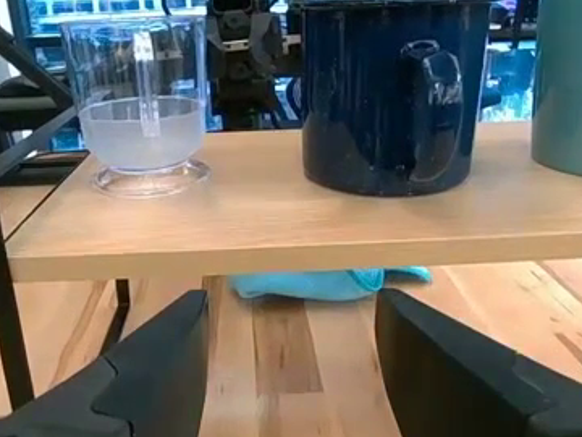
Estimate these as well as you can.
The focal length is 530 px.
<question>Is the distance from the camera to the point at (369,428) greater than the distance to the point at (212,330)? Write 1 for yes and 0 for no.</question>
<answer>0</answer>
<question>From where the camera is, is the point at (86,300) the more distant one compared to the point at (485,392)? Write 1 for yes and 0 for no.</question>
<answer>1</answer>
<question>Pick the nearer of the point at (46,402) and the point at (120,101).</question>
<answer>the point at (46,402)</answer>
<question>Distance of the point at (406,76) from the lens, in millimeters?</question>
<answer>~227 mm</answer>
